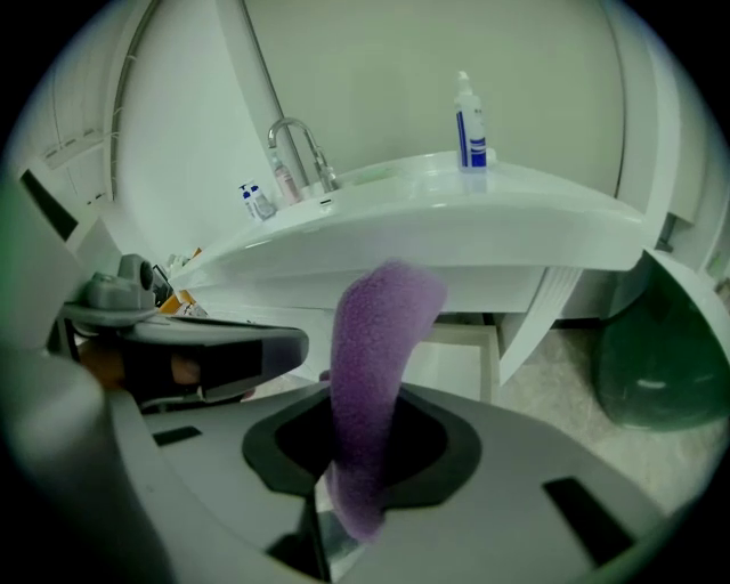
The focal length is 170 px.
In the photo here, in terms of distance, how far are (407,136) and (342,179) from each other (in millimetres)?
343

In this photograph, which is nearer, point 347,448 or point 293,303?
point 347,448

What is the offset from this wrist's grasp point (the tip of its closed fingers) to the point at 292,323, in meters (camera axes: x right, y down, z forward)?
(-0.150, 0.007, 0.238)

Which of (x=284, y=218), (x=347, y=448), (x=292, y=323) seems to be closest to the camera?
(x=347, y=448)

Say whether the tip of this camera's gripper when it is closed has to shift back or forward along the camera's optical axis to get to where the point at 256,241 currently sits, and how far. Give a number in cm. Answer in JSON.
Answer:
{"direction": "forward", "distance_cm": 5.9}

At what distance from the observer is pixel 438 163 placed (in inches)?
15.89

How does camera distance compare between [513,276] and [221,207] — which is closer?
[513,276]

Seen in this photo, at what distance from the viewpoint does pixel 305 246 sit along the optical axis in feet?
0.48

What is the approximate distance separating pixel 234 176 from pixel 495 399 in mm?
1133

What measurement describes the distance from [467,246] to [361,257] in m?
0.08

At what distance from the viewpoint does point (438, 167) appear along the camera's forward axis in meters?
0.41

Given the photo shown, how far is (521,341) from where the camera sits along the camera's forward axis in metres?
0.20

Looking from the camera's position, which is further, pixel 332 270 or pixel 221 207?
pixel 221 207

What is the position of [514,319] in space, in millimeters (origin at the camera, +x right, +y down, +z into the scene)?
(209, 36, 199)

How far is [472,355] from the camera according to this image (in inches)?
10.95

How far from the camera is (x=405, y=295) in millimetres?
82

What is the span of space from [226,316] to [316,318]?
0.41 meters

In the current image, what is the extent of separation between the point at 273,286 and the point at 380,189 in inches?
14.45

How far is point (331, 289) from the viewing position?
0.23 meters

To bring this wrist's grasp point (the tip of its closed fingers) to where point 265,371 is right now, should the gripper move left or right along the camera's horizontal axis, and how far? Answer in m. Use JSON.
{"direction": "left", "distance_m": 0.047}

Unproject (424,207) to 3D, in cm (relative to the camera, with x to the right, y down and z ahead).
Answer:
(3.7, -5.6, 10.0)

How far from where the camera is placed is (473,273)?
6.17 inches

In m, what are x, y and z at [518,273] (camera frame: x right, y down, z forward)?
(0.151, -0.022, 0.140)

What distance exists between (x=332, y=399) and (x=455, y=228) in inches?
4.84

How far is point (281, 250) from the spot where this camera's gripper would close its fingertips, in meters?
0.14

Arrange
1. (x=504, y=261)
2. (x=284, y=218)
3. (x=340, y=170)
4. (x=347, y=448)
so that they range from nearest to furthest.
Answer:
(x=347, y=448) → (x=504, y=261) → (x=284, y=218) → (x=340, y=170)

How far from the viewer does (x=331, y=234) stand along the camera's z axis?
0.13 meters
